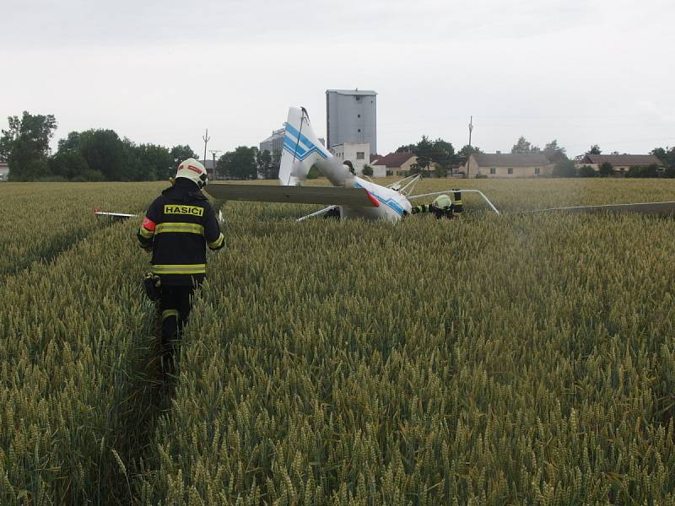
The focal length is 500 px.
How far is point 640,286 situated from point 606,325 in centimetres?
102

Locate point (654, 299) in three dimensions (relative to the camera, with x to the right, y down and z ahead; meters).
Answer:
(2.37, 0.35, 3.72)

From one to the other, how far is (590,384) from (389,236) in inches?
183

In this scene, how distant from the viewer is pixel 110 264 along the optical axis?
5152 millimetres

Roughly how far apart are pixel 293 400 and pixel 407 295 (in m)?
1.85

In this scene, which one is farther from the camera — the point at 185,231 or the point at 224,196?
the point at 224,196

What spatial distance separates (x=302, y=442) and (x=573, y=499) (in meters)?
0.88

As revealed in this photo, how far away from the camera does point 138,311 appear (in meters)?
3.59

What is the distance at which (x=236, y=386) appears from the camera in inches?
88.2

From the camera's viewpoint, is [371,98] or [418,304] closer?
[418,304]

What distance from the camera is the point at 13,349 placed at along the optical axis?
9.26 ft

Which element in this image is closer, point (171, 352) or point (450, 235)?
point (171, 352)

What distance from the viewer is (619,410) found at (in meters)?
2.04

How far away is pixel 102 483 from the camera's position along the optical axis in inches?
79.5

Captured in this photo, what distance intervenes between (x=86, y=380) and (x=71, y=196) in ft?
66.2

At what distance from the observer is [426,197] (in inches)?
679

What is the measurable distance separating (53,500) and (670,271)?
4926 mm

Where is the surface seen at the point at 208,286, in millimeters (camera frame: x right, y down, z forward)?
(-1027, 266, 3965)

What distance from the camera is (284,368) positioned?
2.43 metres

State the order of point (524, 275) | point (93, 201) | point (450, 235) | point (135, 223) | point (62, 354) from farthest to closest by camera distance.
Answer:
point (93, 201), point (135, 223), point (450, 235), point (524, 275), point (62, 354)

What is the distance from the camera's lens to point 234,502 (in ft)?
5.17

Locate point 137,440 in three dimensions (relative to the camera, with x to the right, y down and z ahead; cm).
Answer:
(-100, 94, 248)

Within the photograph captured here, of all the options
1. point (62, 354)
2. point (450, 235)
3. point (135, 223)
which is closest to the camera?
point (62, 354)
